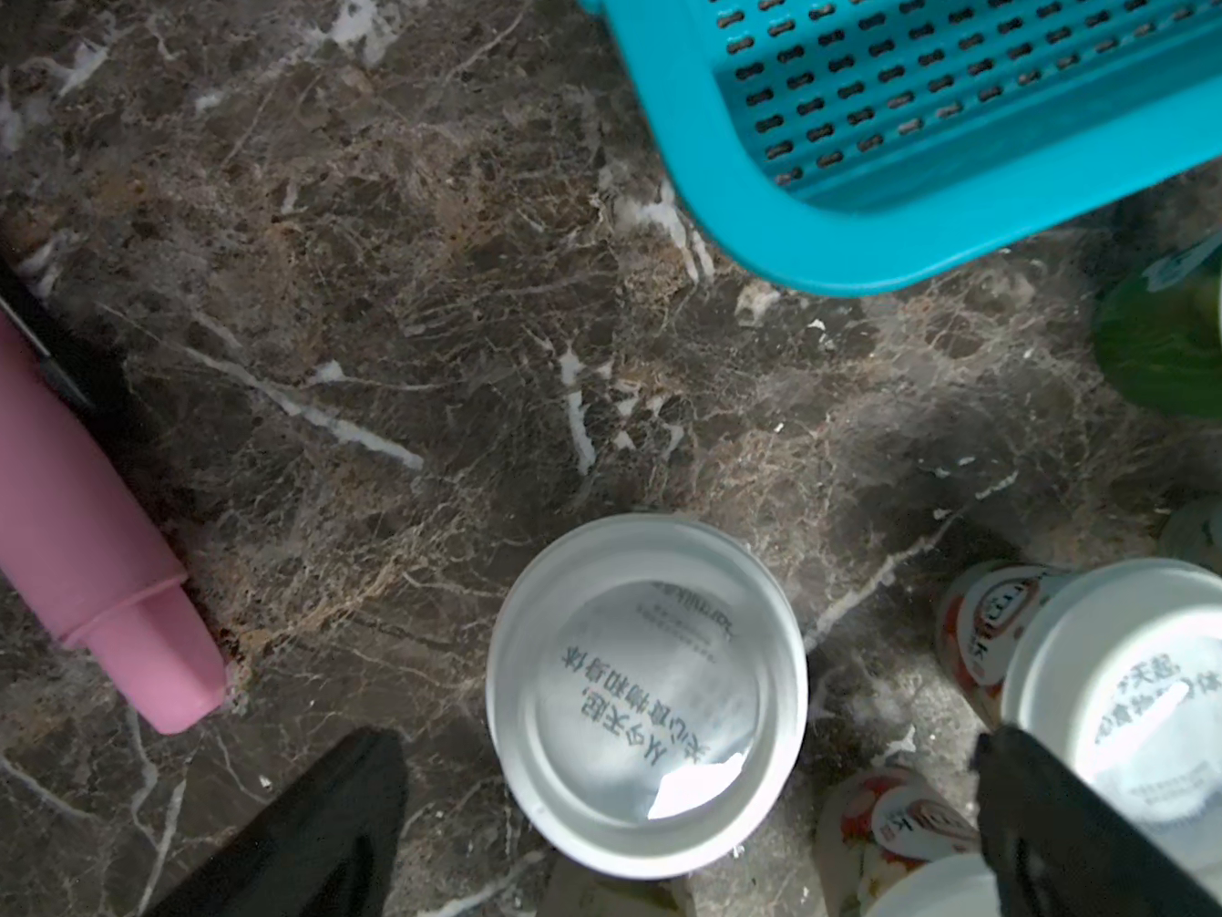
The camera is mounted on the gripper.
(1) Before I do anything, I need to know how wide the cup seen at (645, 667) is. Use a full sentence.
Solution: The span of the cup seen at (645, 667) from edge to edge is 0.070 m.
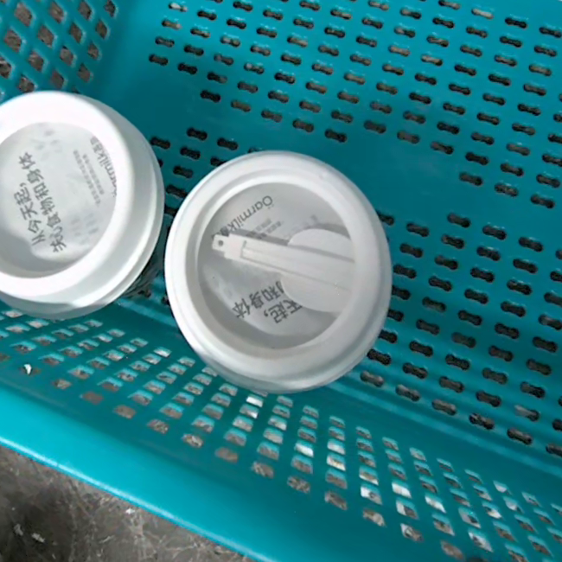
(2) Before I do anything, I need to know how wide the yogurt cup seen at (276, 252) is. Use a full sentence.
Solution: The span of the yogurt cup seen at (276, 252) from edge to edge is 0.068 m.
